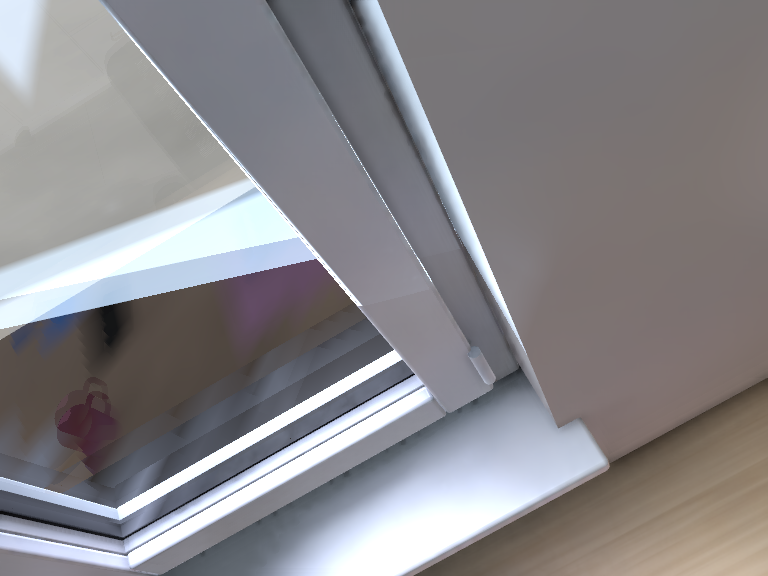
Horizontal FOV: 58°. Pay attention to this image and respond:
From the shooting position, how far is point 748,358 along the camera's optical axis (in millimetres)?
878

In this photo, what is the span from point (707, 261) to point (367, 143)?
1.088 ft

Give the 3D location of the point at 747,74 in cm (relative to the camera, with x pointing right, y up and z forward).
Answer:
(21.6, 12.7, 41.1)

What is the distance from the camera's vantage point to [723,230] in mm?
562

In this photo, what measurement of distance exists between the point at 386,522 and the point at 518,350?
0.275 metres

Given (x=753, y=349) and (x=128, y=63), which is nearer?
(x=753, y=349)

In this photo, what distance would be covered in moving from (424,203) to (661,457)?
66.9 cm

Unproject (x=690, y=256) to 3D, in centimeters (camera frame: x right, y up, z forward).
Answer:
(25.4, 2.6, 57.5)

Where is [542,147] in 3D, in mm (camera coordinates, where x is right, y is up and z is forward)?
(89, 79, 387)

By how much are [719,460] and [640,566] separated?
0.603ft

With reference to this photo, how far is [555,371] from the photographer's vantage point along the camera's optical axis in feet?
2.138

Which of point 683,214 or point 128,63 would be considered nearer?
point 683,214

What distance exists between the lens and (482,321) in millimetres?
703

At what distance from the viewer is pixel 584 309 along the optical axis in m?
0.572

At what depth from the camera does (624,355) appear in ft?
2.271

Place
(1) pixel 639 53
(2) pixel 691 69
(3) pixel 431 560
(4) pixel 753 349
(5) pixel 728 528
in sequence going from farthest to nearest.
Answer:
1. (5) pixel 728 528
2. (4) pixel 753 349
3. (3) pixel 431 560
4. (2) pixel 691 69
5. (1) pixel 639 53

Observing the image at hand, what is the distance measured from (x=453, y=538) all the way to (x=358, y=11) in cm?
59.6

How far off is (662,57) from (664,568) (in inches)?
30.82

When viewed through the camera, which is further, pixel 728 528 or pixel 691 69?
pixel 728 528

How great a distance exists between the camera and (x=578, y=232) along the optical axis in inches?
18.64

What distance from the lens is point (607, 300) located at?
577mm

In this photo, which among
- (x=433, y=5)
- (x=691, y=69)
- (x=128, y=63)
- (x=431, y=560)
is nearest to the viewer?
(x=433, y=5)

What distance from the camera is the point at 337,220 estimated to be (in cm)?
46.3
